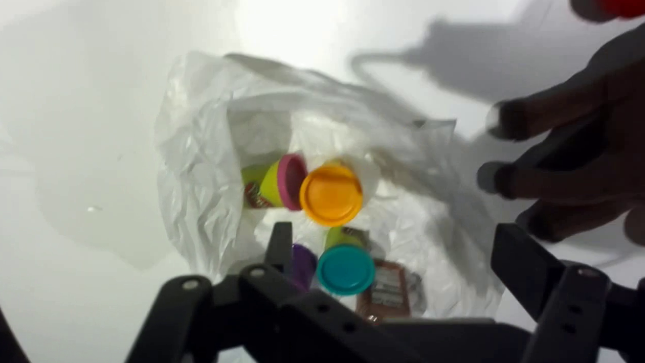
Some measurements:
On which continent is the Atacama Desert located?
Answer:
The Atacama Desert is located in South America.
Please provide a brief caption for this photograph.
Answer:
Colourful small tubs in a white bag
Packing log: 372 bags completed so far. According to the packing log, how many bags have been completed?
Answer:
The packing log states that 372 bags have been completed.
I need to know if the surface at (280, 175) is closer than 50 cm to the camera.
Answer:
yes
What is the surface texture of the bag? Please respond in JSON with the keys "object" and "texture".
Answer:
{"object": "bag", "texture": "crinkled"}
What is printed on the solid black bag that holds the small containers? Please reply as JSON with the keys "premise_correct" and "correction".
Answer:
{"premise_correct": false, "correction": "The bag holding the small containers is white rather than black."}
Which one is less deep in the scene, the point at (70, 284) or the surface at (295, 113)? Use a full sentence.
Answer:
The nearer to the camera, of the point at (70, 284) and the surface at (295, 113), is the surface at (295, 113).
